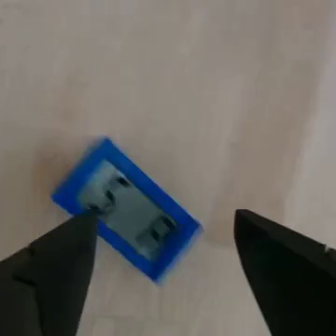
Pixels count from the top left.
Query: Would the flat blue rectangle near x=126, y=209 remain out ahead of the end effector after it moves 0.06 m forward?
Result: No
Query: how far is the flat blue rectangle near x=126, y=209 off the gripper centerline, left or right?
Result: Maybe 0.014 m left.
